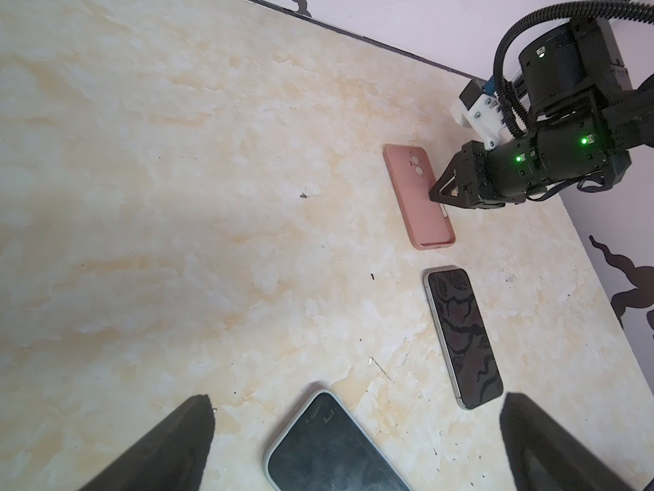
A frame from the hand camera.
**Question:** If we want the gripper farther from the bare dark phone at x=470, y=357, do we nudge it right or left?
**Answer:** left

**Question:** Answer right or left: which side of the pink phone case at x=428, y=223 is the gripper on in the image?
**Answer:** left

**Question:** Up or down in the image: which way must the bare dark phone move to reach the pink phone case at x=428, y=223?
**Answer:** up

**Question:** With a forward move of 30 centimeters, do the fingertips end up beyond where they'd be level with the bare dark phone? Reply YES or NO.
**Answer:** YES

